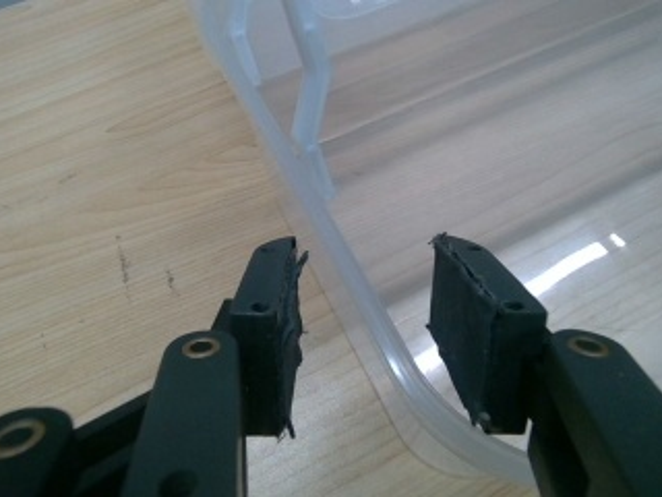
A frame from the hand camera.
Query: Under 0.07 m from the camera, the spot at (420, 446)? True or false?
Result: False.
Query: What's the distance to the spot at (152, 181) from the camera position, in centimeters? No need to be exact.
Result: Seen from the camera, the spot at (152, 181) lies at a depth of 25 cm.
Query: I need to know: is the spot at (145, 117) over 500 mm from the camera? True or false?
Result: False.
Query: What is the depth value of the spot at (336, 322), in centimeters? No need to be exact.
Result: In camera coordinates, the spot at (336, 322) has a depth of 20 cm.
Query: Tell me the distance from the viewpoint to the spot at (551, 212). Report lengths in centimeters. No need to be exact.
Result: From the lens, the spot at (551, 212) is about 22 cm away.
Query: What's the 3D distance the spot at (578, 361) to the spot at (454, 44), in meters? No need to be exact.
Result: The spot at (454, 44) lies at a distance from the spot at (578, 361) of about 0.27 m.
